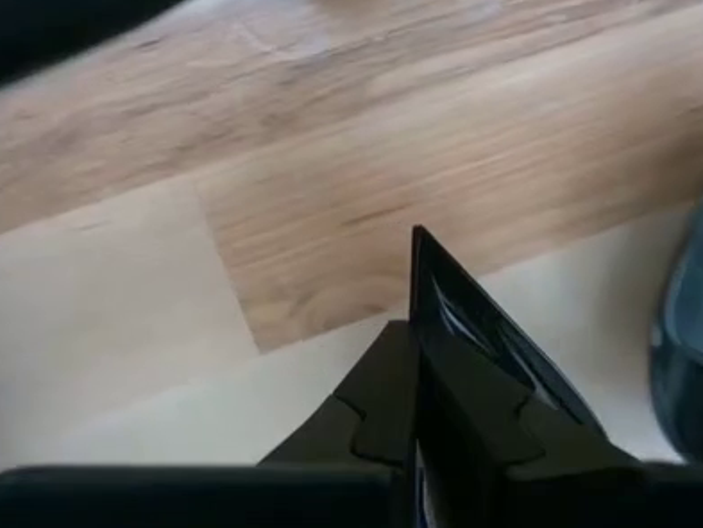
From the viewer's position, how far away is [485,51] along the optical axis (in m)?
0.124

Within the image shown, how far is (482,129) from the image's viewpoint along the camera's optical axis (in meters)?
0.128

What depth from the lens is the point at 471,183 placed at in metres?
0.131

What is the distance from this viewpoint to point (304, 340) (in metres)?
0.134

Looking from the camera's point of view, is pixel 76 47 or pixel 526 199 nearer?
pixel 76 47

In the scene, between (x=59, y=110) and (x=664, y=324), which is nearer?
(x=59, y=110)

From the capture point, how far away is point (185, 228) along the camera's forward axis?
124 mm

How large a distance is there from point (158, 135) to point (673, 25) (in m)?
0.117

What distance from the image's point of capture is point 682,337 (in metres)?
0.141

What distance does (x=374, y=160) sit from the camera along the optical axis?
0.416 feet

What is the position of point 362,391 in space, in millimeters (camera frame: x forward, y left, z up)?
(76, -1, -16)

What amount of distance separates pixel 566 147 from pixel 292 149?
0.063m

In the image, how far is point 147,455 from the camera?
0.135 meters

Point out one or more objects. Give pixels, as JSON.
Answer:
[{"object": "thin glossy plate", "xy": [476, 339]}]

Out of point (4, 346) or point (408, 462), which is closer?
point (408, 462)

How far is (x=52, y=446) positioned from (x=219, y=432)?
0.036 meters

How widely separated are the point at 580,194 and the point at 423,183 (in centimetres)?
3.9

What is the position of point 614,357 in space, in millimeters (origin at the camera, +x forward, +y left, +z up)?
(148, -68, -24)
